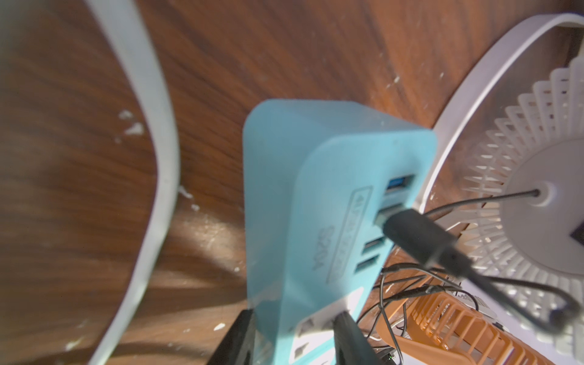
- Say the depth of the spot at (208, 300).
- 0.091 m
- Estimate depth: the spot at (241, 335).
- 0.073 m
- Where in the image do you see a black USB plug, and how far from the camera (in m)? Don't guess: give "none" if it isn't shown.
- (417, 236), 0.062 m
